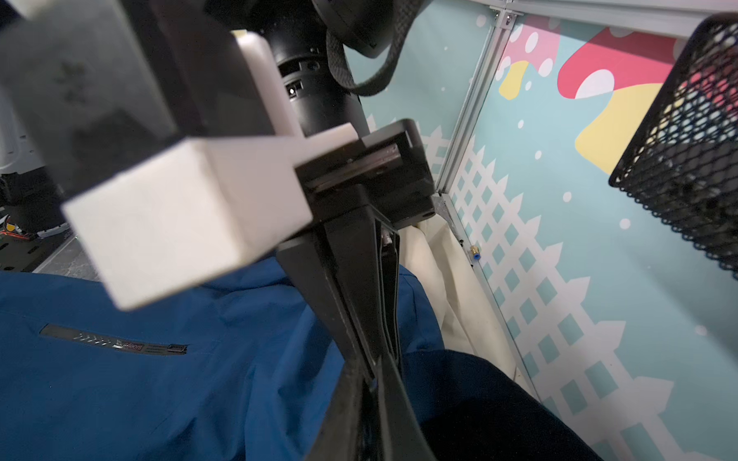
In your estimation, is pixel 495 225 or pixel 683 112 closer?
pixel 683 112

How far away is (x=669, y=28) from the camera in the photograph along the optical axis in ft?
0.88

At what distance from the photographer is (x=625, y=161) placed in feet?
0.53

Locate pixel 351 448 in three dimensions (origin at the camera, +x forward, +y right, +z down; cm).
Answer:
(6.3, -0.4, 4.5)

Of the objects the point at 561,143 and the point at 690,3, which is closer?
the point at 690,3

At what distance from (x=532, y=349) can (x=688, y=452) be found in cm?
19.2

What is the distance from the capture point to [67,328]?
34.0 centimetres

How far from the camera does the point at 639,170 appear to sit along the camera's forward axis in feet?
0.51

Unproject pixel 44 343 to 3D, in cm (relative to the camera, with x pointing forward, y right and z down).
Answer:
(32.4, -37.1, 12.1)

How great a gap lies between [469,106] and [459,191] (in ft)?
0.65

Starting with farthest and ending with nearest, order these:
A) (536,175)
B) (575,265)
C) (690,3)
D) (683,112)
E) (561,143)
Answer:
(536,175)
(561,143)
(575,265)
(690,3)
(683,112)

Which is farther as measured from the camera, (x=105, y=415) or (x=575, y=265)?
(x=575, y=265)

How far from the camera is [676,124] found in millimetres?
139

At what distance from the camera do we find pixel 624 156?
16.2 cm

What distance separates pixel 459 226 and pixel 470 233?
0.04 m

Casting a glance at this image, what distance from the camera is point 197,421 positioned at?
0.26 metres

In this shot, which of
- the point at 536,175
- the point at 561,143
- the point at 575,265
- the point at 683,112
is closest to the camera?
the point at 683,112

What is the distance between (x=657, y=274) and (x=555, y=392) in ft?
0.69

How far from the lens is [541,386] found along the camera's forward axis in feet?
1.43

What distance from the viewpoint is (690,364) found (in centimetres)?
27.0

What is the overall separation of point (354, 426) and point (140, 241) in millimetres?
59

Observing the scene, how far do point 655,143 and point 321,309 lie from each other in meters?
0.19

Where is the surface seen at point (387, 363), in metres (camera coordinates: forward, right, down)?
(0.089, 0.006, 0.039)
